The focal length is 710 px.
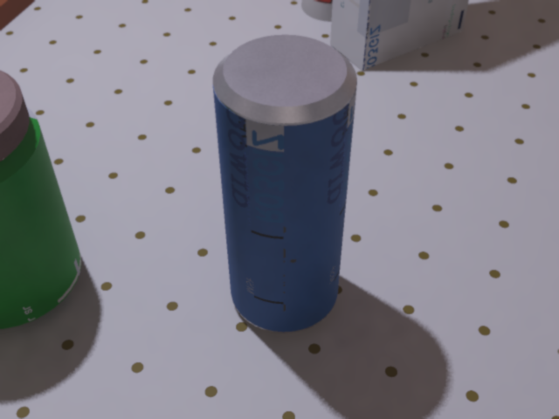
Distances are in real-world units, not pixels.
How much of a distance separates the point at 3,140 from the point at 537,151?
0.304 metres

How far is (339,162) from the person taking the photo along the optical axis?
26.7cm

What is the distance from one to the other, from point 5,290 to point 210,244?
106 mm

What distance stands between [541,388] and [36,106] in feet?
1.124

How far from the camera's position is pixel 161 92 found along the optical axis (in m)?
0.468

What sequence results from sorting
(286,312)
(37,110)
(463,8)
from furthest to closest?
1. (463,8)
2. (37,110)
3. (286,312)

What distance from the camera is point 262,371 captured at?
322 millimetres

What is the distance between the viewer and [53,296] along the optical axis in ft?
1.099

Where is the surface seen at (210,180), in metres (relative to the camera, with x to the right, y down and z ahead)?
(-0.040, -0.017, 0.409)

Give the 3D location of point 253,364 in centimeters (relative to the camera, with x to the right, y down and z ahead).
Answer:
(-1.2, 7.1, 32.4)

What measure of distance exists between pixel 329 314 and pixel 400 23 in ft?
0.746

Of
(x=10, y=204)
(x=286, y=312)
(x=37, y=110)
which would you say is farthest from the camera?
(x=37, y=110)

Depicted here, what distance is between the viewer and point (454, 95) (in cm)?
46.5

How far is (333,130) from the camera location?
251 mm

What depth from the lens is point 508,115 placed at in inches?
17.72

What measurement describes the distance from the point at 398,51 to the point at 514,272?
197 millimetres

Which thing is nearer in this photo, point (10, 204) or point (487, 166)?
point (10, 204)

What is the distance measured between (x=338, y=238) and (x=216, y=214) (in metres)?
0.106

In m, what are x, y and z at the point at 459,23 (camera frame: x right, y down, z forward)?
(0.130, -0.135, 0.510)

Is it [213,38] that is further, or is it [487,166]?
[213,38]

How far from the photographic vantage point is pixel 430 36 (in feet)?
1.642

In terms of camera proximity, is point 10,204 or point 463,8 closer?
point 10,204

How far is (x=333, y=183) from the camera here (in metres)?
0.272
